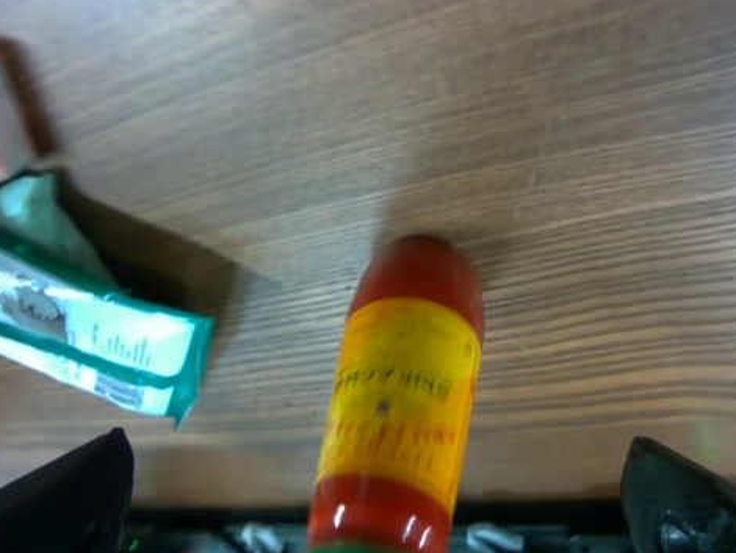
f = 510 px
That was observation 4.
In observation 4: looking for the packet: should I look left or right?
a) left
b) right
a
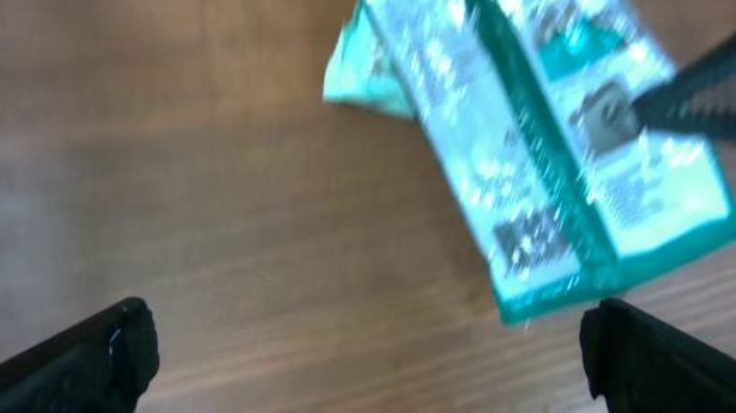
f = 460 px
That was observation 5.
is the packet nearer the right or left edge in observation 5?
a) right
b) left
a
